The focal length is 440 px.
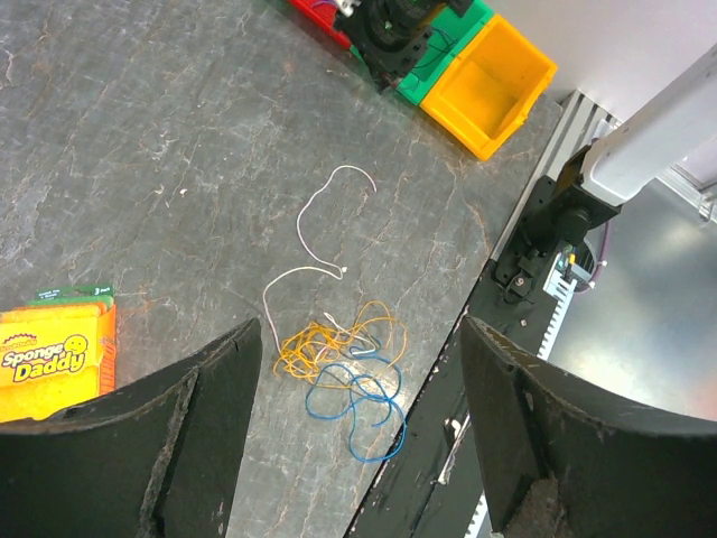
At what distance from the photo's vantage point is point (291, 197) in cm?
53.2

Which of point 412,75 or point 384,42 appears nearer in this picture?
point 384,42

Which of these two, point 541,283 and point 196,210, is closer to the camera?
point 196,210

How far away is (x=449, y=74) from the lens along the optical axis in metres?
0.58

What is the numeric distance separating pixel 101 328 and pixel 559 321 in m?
0.53

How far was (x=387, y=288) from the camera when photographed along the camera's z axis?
0.53 metres

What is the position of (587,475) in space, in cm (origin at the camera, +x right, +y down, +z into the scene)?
(3.3, 3.0, 6.4)

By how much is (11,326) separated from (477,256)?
0.50 metres

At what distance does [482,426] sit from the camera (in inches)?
4.72

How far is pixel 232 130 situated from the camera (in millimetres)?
536

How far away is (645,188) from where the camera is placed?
28.26 inches

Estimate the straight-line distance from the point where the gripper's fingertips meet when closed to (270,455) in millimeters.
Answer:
347

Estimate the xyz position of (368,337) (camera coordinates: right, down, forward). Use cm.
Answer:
(0.3, 7.8, 50.6)

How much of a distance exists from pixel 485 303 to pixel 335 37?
0.42m

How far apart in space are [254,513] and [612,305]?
1.751 feet

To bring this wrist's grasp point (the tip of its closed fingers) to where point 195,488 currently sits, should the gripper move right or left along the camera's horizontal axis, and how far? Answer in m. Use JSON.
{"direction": "left", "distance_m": 0.033}

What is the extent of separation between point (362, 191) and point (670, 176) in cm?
55.5

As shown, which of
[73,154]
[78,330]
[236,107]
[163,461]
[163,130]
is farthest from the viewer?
[236,107]

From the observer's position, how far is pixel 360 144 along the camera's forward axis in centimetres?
58.4

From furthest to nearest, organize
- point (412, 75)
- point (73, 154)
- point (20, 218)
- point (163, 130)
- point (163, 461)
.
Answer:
point (412, 75) → point (163, 130) → point (73, 154) → point (20, 218) → point (163, 461)

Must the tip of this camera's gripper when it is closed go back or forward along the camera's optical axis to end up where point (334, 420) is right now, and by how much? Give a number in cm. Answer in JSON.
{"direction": "forward", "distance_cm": 31.8}

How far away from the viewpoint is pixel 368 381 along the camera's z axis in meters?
0.49

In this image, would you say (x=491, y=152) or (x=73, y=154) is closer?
(x=73, y=154)

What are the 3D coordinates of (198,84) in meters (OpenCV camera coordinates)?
(-0.207, -0.230, 0.542)

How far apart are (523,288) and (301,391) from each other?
313 mm

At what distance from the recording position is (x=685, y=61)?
631mm

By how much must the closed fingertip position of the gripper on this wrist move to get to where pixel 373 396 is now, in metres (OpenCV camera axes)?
(0.011, 0.120, 0.337)
